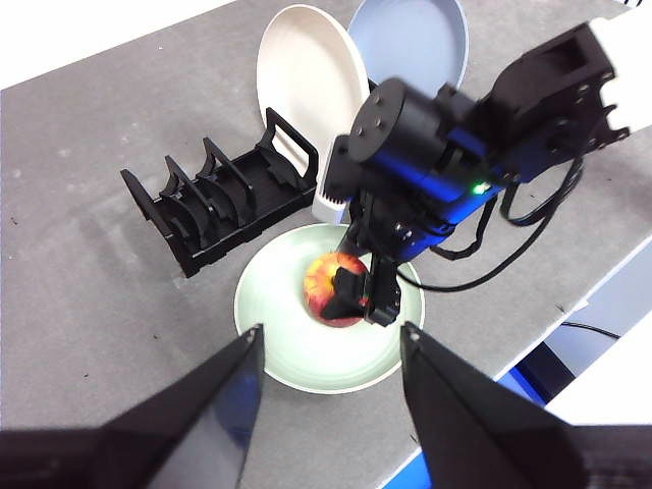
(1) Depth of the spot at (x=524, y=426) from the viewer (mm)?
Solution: I'd estimate 77 millimetres.
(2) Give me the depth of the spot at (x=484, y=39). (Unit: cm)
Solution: Somewhere near 79 centimetres.
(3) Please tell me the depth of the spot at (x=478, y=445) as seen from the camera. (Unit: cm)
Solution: Roughly 8 centimetres.
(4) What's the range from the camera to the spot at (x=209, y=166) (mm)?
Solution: Estimated at 583 millimetres.
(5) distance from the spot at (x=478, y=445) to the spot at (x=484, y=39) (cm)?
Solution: Best guess: 84 centimetres.
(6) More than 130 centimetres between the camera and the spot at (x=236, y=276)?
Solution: No
